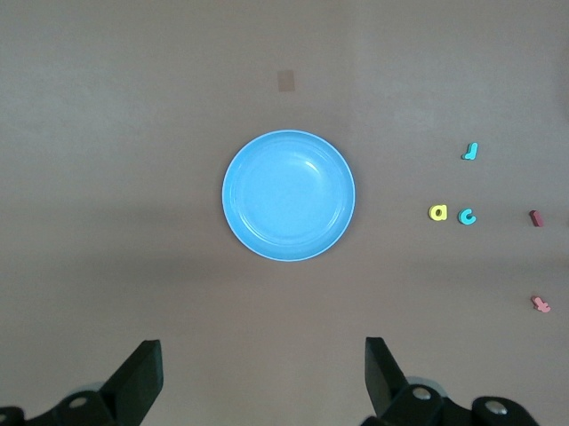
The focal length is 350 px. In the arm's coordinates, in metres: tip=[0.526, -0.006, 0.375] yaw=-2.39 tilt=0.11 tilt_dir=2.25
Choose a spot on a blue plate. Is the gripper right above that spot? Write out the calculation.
Blue plate: pixel (288, 194)
Where the gripper would land: (282, 208)
Offset right in the picture ≈ 0.010 m
Offset up in the picture ≈ 0.021 m
Picture right, in the arm's axes = (cos(yaw), sin(yaw)) = (cos(-2.39), sin(-2.39)) = (-0.731, -0.683)
Picture up, in the arm's axes = (-sin(yaw), cos(yaw)) = (0.683, -0.731)
Move = offset right × picture right + offset up × picture up = 0.010 × (-0.731, -0.683) + 0.021 × (0.683, -0.731) = (0.007, -0.022) m
Target = tip + move = (0.526, -0.006) + (0.007, -0.022) = (0.533, -0.028) m
Distance to move = √(0.007² + (-0.022)²) = 0.023 m
Lined up (within 0.02 m)? 0.023 ≥ 0.02, so no
